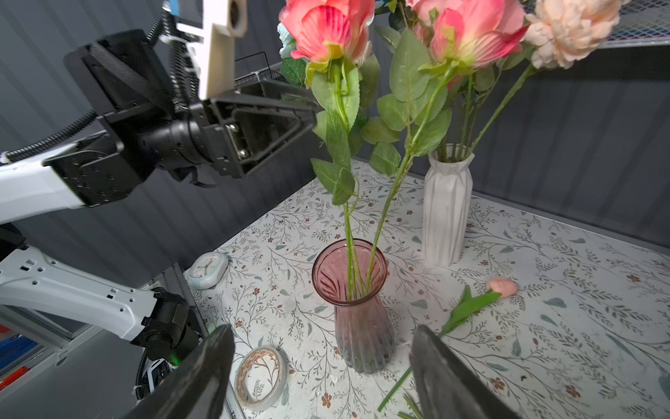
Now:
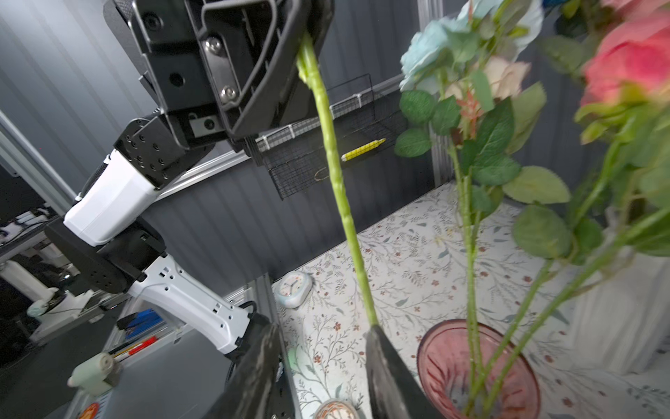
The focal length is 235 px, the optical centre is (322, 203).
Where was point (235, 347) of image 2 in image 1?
[142, 327]
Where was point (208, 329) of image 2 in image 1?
[104, 317]
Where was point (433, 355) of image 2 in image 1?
[325, 271]
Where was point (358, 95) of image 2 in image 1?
[256, 73]
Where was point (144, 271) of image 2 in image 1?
[1, 262]
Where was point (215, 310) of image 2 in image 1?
[110, 296]
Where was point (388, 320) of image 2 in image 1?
[301, 273]
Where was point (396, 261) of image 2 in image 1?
[306, 226]
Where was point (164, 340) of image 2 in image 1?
[41, 366]
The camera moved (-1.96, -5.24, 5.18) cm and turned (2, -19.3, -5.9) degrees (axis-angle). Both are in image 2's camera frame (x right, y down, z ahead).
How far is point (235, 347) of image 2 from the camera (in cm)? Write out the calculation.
Match in image 1: (142, 327)
Lens distortion: small, but non-square pixels can throw off triangulation
Depth ~ 41.2 cm
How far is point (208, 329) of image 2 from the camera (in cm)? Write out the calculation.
Match in image 1: (104, 317)
Lens distortion: small, but non-square pixels can throw off triangulation
Depth ~ 40.3 cm
